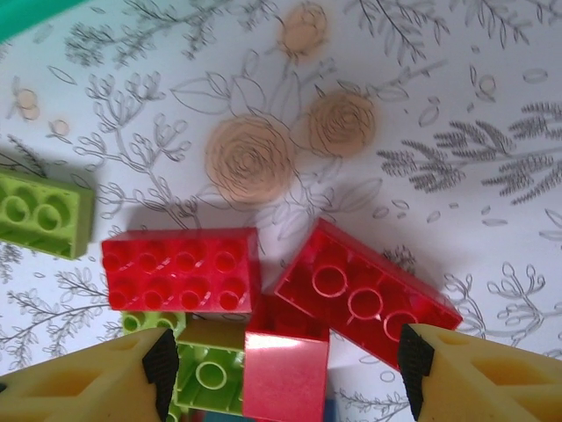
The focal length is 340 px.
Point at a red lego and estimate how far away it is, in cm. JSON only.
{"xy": [159, 270], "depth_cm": 14.0}
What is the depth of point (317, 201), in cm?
14.6
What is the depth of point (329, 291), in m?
0.129
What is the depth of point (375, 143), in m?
0.139
